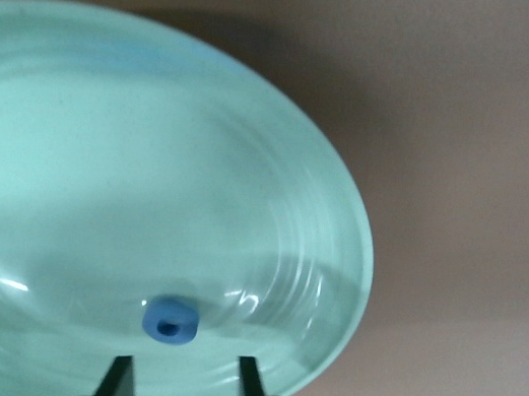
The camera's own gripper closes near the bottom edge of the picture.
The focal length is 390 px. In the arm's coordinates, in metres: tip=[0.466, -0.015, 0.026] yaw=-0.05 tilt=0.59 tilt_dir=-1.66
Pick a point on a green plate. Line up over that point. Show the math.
Green plate: at (87, 166)
Where the gripper would land: (188, 329)
Error right in the image ≈ -0.031 m
Error up in the image ≈ 0.084 m
Image right, in the arm's axes = (cos(yaw), sin(yaw)) = (cos(-0.05), sin(-0.05)) = (0.999, -0.050)
Image up, in the arm's axes = (-sin(yaw), cos(yaw)) = (0.050, 0.999)
Move = error right × image right + error up × image up = -0.031 × (0.999, -0.050) + 0.084 × (0.050, 0.999) = (-0.027, 0.085) m
Target = tip + move = (0.466, -0.015) + (-0.027, 0.085) = (0.439, 0.070) m
Distance to move = √((-0.027)² + 0.085²) = 0.089 m
Lined up before moving (within 0.02 m)? 0.089 ≥ 0.02, so no
